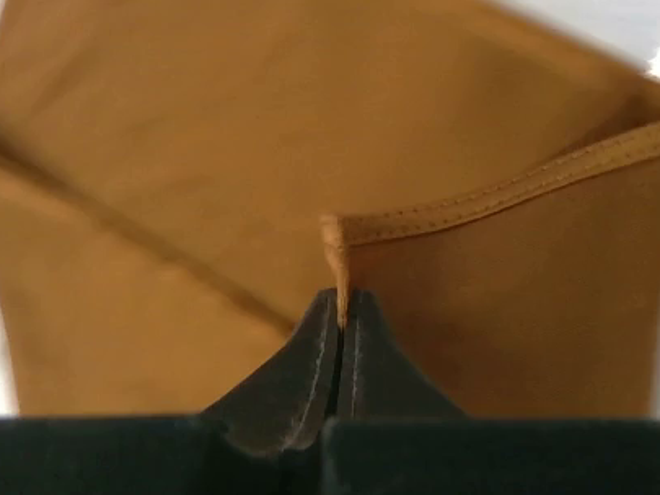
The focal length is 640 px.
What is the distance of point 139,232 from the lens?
0.311 meters

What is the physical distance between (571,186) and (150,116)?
0.631 ft

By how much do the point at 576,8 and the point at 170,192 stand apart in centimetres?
18.9

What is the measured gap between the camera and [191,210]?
0.956ft

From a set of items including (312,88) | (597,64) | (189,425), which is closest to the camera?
(189,425)

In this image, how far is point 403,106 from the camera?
230mm

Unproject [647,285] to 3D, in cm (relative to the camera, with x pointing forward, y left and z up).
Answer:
(19.4, -9.9, -1.2)

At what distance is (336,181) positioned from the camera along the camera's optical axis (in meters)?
0.248

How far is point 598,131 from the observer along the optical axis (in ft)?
0.642

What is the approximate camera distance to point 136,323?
0.317m

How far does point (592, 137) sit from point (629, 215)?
0.027 meters

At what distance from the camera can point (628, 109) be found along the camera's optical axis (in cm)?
19.0

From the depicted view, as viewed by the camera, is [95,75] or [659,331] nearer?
[659,331]

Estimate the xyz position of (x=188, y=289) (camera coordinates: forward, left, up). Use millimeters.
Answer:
(297, 64, -19)

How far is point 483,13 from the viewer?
21.1cm

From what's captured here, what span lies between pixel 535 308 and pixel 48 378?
0.895 feet

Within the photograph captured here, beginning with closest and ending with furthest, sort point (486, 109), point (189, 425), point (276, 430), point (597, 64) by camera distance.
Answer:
point (189, 425) → point (276, 430) → point (597, 64) → point (486, 109)

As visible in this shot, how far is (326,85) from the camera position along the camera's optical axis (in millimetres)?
247

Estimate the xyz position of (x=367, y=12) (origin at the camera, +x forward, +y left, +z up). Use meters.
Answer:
(0.234, -0.014, 0.088)

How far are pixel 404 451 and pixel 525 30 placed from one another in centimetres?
19.9

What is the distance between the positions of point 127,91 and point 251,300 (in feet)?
0.386

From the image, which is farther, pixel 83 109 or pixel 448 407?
pixel 83 109

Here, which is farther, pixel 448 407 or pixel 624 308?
pixel 624 308
